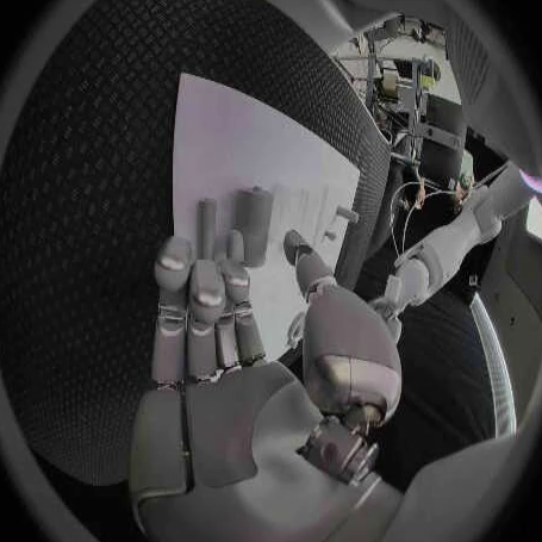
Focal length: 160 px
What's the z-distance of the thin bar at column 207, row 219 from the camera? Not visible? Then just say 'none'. Around 12cm.
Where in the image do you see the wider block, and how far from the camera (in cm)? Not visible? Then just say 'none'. column 256, row 209, 13cm
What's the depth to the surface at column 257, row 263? Around 16cm.
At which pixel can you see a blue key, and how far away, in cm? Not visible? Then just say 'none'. none
